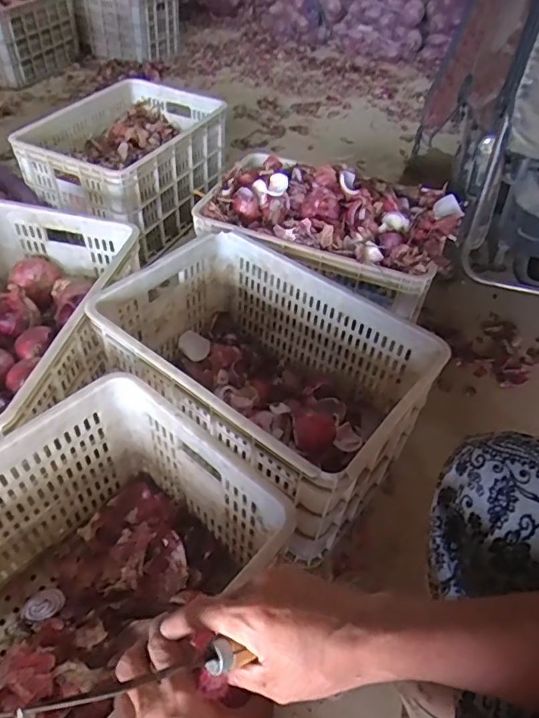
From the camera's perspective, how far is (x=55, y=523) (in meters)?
0.81

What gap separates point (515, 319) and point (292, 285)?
0.68 m

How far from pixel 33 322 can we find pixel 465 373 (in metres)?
0.94

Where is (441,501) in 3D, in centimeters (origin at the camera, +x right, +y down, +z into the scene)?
(16.1, 13.3, 47.5)

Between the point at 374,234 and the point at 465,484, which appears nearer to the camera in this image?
the point at 465,484

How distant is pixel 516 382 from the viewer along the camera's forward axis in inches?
45.38

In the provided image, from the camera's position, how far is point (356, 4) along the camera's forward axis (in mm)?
2414

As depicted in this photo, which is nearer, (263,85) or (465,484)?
(465,484)

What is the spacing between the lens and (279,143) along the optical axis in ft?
6.26

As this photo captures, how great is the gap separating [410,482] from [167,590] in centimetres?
47.4

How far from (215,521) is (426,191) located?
84.7 centimetres

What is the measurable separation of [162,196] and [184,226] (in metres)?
0.14

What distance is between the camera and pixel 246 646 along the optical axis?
1.074 feet

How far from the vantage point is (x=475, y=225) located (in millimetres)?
1119

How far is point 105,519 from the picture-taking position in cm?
85.3

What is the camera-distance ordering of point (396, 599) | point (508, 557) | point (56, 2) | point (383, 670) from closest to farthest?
point (383, 670) → point (396, 599) → point (508, 557) → point (56, 2)

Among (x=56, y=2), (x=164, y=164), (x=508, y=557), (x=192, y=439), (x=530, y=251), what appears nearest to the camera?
(x=508, y=557)

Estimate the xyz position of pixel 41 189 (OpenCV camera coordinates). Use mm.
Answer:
(-578, -429, 1283)

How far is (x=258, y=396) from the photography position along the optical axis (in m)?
1.03

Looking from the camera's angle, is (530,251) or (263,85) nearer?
(530,251)

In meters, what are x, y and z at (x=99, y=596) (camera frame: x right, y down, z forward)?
(-0.255, 0.357, 0.762)

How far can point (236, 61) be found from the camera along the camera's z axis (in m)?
2.42

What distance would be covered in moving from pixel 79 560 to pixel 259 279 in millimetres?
602
